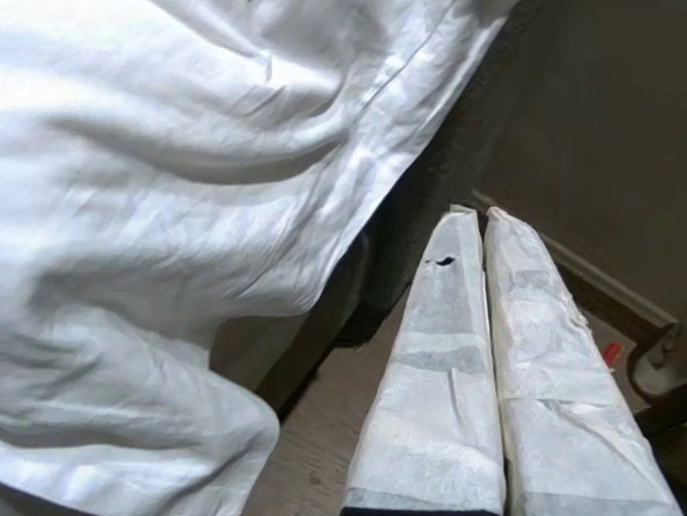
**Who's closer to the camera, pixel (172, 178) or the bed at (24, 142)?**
The bed at (24, 142)

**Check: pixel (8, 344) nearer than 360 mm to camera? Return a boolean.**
True

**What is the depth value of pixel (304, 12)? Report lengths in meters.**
0.283 m

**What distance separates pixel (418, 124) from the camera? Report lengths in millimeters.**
336 mm

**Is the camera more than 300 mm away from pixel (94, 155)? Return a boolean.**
False

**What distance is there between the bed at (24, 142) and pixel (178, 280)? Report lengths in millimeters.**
68 mm

